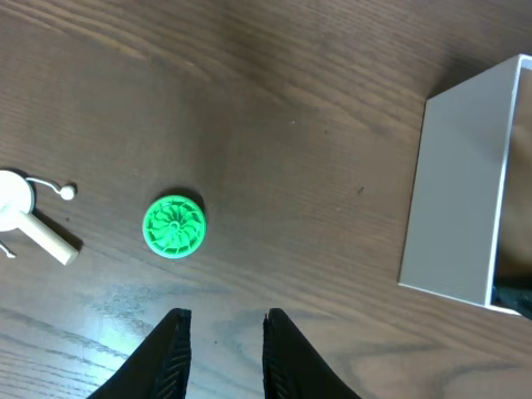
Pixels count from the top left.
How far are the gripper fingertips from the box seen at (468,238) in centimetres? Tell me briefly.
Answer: Something like 25.1 cm.
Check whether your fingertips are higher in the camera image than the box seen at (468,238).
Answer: Nope.
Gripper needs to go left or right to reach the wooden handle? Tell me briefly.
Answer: Left for the wooden handle.
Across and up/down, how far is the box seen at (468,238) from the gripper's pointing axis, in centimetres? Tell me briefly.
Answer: Go 18.5 cm to the right and 7.0 cm down.
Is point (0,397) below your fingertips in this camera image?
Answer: Yep.
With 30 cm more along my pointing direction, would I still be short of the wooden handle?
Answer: Nope.
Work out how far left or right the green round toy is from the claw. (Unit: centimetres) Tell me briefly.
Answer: Best guess: 3.7 cm to the left.
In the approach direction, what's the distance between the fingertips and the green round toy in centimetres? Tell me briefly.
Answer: Roughly 18.9 cm ahead of the tips.
